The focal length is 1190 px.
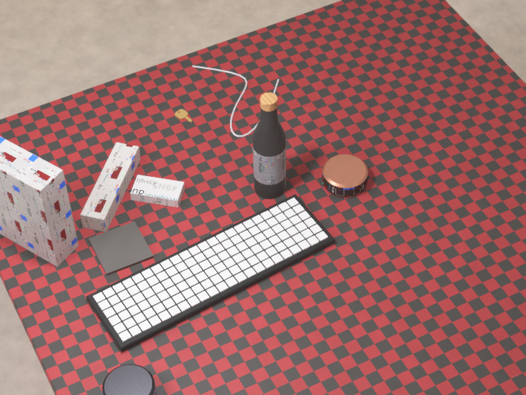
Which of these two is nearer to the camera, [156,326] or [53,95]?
[156,326]

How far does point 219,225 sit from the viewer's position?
2174mm

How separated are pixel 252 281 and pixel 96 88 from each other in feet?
1.956

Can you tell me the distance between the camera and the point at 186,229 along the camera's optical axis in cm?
216.9

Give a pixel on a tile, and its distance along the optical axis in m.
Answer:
(121, 248), 2.134 m

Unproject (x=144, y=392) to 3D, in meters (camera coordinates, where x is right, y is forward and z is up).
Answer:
(-0.190, 1.901, -0.312)

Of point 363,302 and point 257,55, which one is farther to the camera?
point 257,55

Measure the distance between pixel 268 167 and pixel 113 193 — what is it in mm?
289

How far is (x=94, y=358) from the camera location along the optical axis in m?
1.987

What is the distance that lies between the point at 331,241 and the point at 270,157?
18.6 cm

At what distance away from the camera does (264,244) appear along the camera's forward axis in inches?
83.51

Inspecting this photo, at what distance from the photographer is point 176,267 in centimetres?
209.2

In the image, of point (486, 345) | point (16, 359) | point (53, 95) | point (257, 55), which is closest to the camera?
point (486, 345)

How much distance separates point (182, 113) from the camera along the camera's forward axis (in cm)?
236.3

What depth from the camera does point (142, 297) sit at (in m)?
2.048

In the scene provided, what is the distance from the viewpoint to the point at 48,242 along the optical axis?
2071mm

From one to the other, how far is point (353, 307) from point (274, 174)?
0.958 feet

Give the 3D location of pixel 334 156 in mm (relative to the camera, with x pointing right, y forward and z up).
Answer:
(134, 2236, 77)
